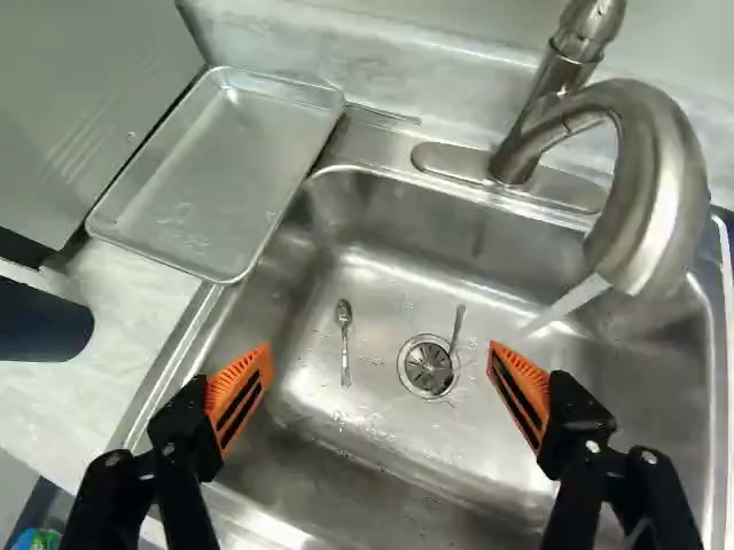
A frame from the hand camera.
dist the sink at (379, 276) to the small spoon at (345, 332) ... 12.7 centimetres
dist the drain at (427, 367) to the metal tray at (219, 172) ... 45.9 centimetres
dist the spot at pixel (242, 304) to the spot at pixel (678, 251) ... 37.9 centimetres
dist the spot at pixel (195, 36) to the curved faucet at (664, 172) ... 60.6 centimetres
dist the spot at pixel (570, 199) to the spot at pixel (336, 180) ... 31.8 centimetres
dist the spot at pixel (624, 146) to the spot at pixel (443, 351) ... 41.6 centimetres
